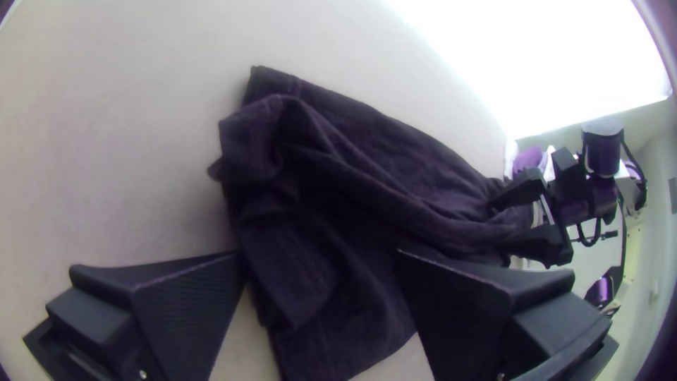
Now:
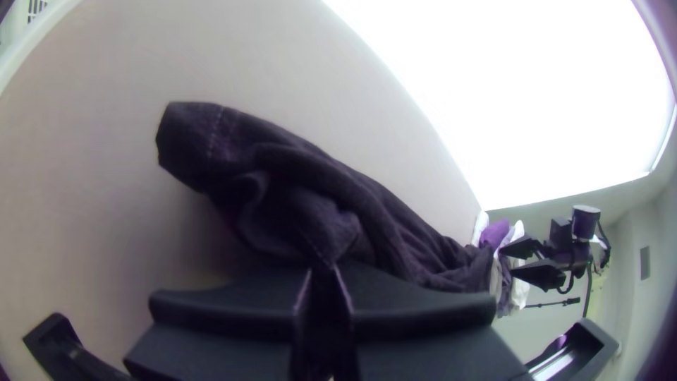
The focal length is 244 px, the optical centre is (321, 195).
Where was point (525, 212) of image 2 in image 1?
[553, 137]
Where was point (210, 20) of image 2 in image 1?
out of view
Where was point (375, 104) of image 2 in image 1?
[354, 16]
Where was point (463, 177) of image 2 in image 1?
[483, 101]
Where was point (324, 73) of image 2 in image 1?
out of view
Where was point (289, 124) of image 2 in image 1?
[222, 45]
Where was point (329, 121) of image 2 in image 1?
[286, 35]
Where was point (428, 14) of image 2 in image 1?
out of view
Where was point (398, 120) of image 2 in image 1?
[390, 33]
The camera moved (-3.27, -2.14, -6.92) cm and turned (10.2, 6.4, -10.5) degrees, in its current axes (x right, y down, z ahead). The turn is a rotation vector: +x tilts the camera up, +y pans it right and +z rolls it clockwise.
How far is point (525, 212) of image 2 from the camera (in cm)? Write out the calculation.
In image 1: (553, 137)
Lens distortion: too large to triangulate
Depth by eye ≈ 106.6 cm
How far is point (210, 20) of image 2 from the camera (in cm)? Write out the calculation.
In image 1: out of view, so can't triangulate
Depth by eye ≈ 15.6 cm
